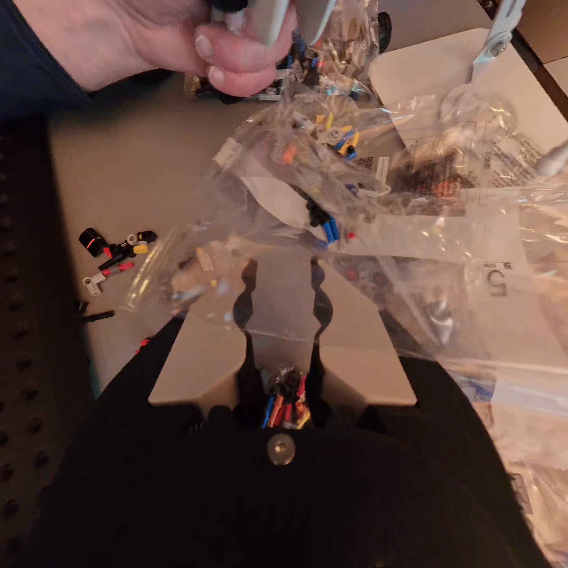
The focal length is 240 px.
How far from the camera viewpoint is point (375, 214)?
0.196 m

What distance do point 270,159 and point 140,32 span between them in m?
0.110

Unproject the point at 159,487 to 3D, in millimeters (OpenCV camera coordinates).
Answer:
(-23, 37, 44)

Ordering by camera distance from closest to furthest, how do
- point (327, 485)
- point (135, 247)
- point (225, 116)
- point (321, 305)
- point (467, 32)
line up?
point (327, 485) < point (321, 305) < point (135, 247) < point (225, 116) < point (467, 32)

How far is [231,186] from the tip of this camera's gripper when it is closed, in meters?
0.117

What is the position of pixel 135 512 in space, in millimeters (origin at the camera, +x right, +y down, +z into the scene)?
(-26, 39, 41)

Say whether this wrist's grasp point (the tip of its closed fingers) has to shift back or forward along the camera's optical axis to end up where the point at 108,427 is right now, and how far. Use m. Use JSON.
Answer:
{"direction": "back", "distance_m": 0.096}

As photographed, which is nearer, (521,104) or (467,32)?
(521,104)

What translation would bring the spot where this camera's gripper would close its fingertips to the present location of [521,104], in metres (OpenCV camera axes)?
(0.247, -0.172, 0.096)

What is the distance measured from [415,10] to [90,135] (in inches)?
15.33

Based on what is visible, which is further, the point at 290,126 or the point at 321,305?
the point at 290,126

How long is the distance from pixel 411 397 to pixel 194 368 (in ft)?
0.199

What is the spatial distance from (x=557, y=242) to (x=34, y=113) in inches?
17.45

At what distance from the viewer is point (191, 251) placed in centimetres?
21.2

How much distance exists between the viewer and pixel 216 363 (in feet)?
0.235

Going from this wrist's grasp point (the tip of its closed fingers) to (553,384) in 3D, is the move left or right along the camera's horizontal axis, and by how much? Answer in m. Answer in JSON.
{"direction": "right", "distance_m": 0.164}

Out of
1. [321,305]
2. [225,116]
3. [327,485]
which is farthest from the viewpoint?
[225,116]

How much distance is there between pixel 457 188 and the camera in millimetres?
202

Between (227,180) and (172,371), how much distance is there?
0.200 metres

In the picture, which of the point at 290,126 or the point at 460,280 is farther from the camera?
the point at 290,126

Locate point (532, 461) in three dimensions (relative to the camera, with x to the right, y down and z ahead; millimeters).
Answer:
(155, 111, 148)

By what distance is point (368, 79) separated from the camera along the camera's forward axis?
25.3 cm

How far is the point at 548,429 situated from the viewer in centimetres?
14.9

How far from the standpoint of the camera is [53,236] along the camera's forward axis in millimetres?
199

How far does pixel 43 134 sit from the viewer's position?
0.230m

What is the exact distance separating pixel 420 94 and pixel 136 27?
259 millimetres

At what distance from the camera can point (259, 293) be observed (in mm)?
198
